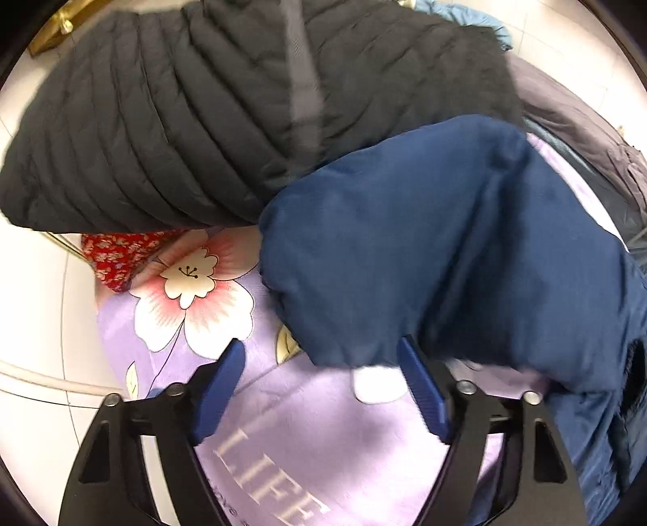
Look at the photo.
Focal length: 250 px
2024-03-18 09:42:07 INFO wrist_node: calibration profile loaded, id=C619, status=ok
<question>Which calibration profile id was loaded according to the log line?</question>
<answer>C619</answer>
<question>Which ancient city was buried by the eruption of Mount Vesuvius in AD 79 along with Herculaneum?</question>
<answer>Pompeii was buried along with Herculaneum.</answer>
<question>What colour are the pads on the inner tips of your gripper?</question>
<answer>Dark blue</answer>
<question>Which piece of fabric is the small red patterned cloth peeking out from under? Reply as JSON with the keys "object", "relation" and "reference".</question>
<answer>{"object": "red patterned cloth", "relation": "under", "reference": "black quilted fabric"}</answer>
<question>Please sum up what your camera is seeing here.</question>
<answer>Your two-fingered gripper is reaching toward a pile of clothes and fabric, including dark quilted, navy and flower-printed pieces, on a pale tiled floor.</answer>
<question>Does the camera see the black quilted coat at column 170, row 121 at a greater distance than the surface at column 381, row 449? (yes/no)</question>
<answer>no</answer>
